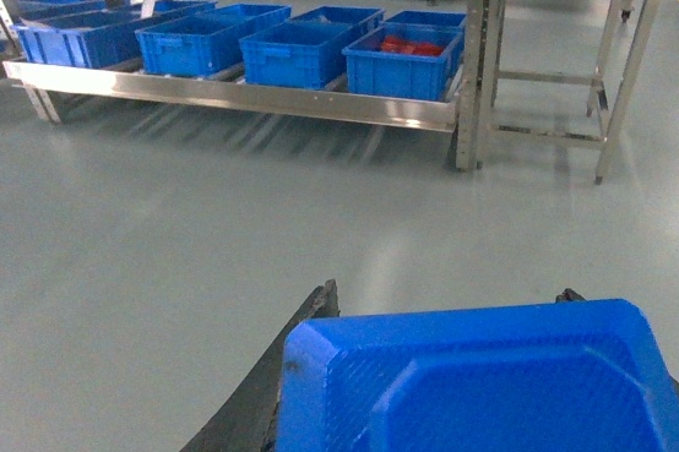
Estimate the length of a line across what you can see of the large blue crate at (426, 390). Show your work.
Actual size ≈ 5.0 cm
Edge pixels: (282, 390), (674, 390)
Size in the image = 674 − 282 = 392 px
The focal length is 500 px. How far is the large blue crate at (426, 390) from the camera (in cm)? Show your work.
Distance = focal length × actual size / size in the image = 500 × 5.0 / 392 = 6.4 cm
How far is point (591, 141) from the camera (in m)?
1.810
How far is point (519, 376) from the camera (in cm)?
6.0
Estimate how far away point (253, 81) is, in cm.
185.0
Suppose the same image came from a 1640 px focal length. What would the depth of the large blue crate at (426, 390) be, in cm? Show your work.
Distance = focal length × actual size / size in the image = 1640 × 5.0 / 392 = 20.9 cm
